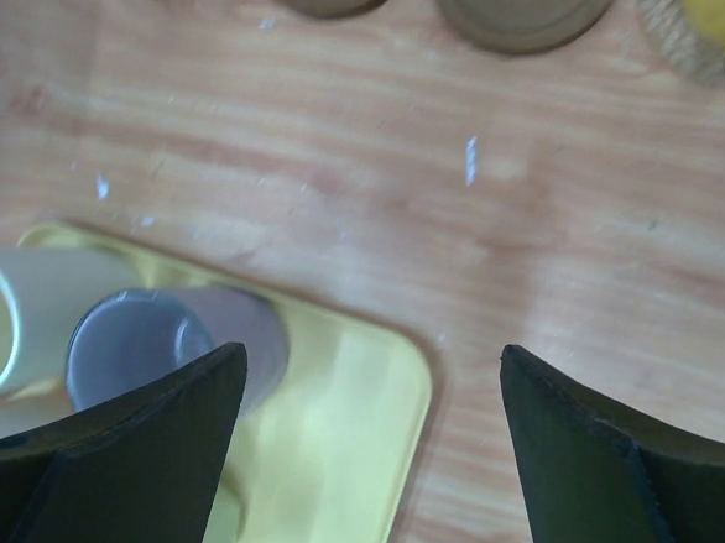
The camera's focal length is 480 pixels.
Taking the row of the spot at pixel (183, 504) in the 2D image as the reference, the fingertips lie above it.
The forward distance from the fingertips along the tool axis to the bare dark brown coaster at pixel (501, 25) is 20.2 cm.
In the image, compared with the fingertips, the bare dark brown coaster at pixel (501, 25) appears higher.
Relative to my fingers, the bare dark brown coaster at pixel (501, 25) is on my right.
